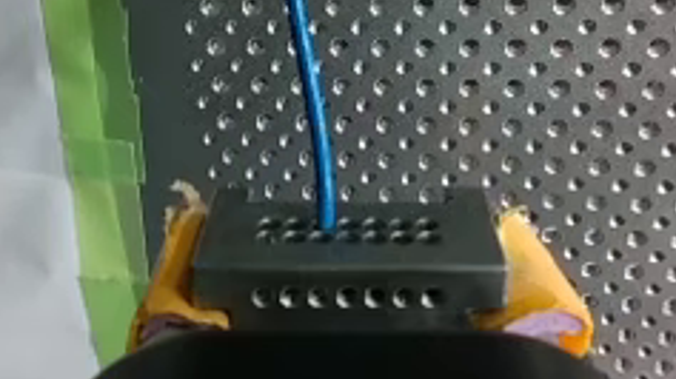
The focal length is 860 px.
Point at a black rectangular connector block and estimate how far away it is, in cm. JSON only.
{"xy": [403, 269], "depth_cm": 10.9}
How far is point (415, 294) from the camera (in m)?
0.110
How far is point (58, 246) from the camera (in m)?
0.486
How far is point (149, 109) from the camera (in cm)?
43.3
